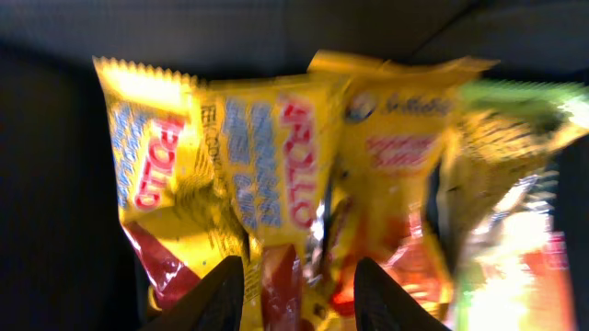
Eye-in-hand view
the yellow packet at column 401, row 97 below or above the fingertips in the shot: Above.
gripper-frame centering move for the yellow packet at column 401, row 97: 1.4 in to the right, 1.9 in up.
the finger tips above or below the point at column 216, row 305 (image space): Above.
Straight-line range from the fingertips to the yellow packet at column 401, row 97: 2.7 in.
